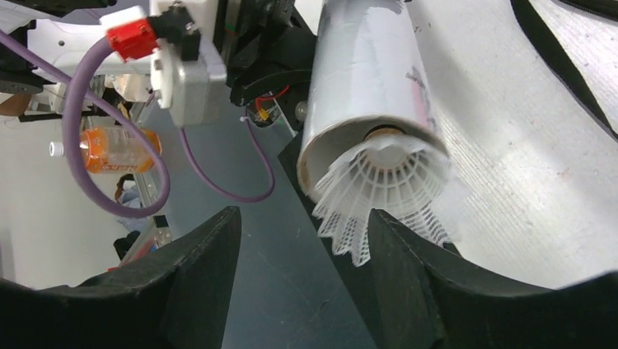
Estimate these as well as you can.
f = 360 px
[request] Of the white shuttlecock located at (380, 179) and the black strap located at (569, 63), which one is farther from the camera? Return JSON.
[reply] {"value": "black strap"}
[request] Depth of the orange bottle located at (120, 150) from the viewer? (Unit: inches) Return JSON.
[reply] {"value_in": 29.5}
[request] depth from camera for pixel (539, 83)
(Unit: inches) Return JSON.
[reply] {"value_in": 12.9}
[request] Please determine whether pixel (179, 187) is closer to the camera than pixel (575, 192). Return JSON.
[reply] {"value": false}
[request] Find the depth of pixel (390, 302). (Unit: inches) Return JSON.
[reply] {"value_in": 4.3}
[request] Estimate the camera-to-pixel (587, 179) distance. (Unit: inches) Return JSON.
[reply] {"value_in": 12.0}
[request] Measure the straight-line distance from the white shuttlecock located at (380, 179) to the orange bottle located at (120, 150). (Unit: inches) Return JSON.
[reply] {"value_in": 28.6}
